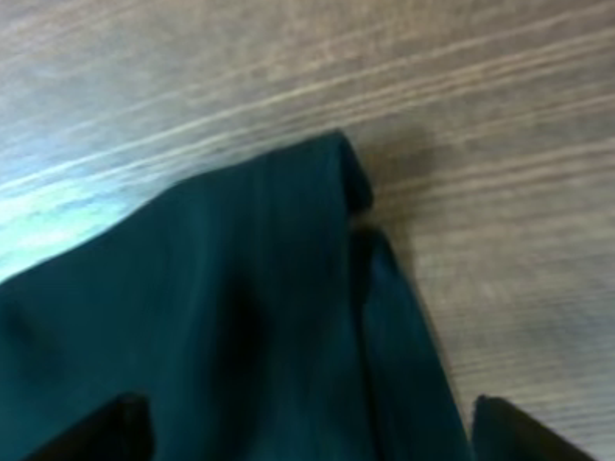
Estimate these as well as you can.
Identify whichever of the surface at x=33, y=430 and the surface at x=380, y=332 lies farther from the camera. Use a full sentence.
Of the pair the surface at x=33, y=430 and the surface at x=380, y=332, the one farther out is the surface at x=33, y=430.
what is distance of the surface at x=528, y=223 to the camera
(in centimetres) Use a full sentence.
Along the camera's viewing axis, the surface at x=528, y=223 is 11.0 cm out.
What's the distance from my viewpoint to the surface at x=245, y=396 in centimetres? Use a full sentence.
Measured from the camera, the surface at x=245, y=396 is 12.5 cm away.
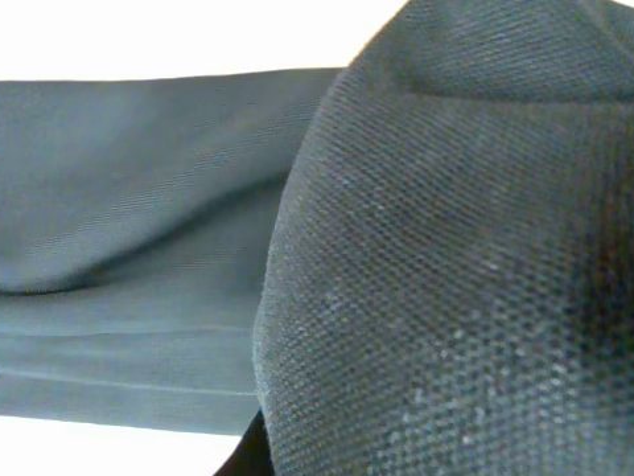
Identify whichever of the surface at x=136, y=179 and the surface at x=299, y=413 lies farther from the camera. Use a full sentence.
Of the pair the surface at x=136, y=179 and the surface at x=299, y=413, the one farther out is the surface at x=136, y=179.
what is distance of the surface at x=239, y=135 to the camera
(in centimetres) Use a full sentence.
Along the camera's viewing axis, the surface at x=239, y=135 is 13.5 cm out.
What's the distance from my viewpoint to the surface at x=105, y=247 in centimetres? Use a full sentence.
Measured from the camera, the surface at x=105, y=247 is 14.7 cm away.
